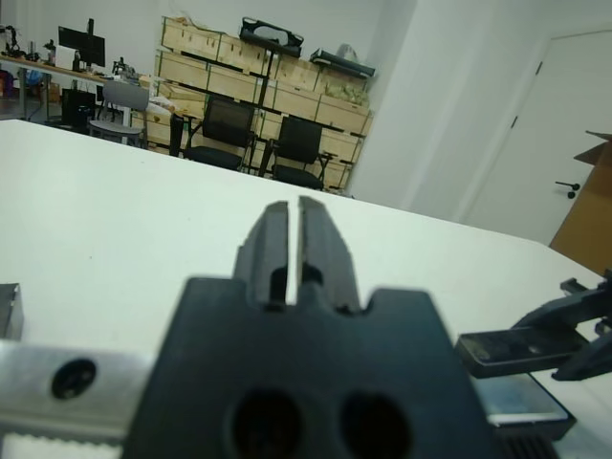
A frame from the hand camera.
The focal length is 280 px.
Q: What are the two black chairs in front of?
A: a stack of wooden crates
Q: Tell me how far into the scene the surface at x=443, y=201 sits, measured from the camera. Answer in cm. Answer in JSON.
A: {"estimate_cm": 262}
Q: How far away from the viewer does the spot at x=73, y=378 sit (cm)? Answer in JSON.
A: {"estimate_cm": 5}
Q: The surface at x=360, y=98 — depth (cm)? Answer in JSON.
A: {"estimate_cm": 289}
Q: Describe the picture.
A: A dark gripper points out over a large white table, with chairs, stacked wooden crates, a desk with a monitor and a white door in the room beyond.
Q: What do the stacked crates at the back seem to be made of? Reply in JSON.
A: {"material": "wood"}
